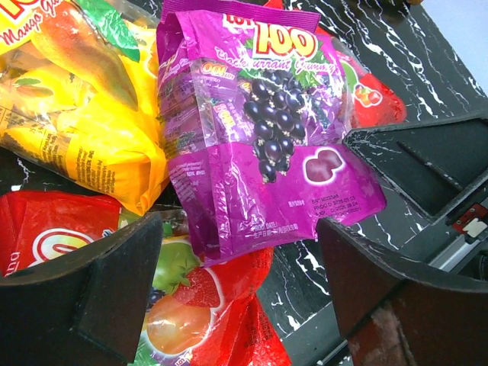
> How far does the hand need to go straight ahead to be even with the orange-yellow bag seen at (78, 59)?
9 centimetres.
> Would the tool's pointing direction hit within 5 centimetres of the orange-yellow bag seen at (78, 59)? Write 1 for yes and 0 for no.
0
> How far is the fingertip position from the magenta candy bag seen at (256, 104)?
8 centimetres.
